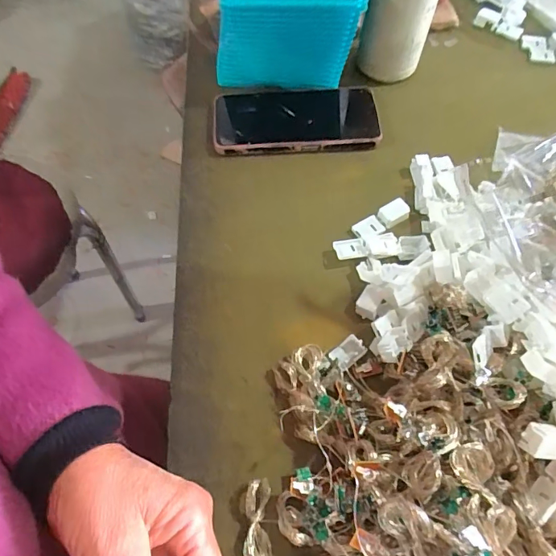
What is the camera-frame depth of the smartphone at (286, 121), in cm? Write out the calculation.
Opposite edges: (212, 124), (379, 118)
Real size parallel to the image plane ≈ 17.1 cm
Apparent size = √((379 − 212)² + (124 − 118)²) = 167 px
Focal length ≈ 450 px
Depth = focal length × real size / apparent size = 450 × 17.1 / 167 = 46.1 cm
